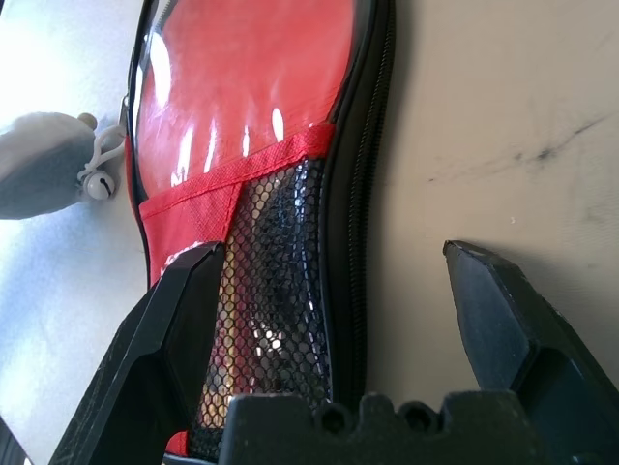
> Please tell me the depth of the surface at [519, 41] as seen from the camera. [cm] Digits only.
13.1
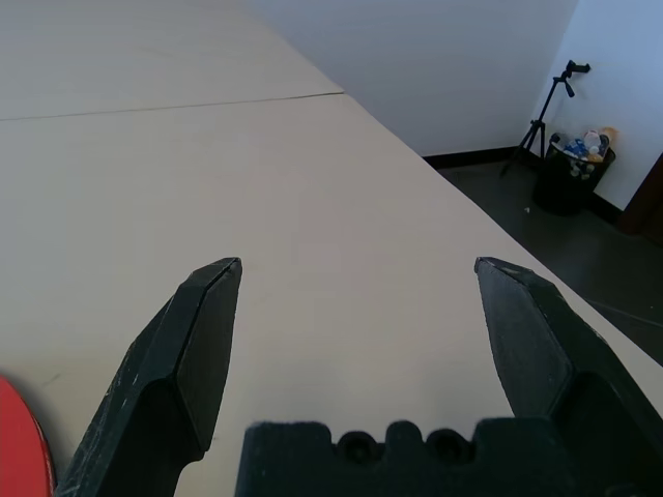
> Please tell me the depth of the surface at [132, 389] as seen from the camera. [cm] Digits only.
6.9
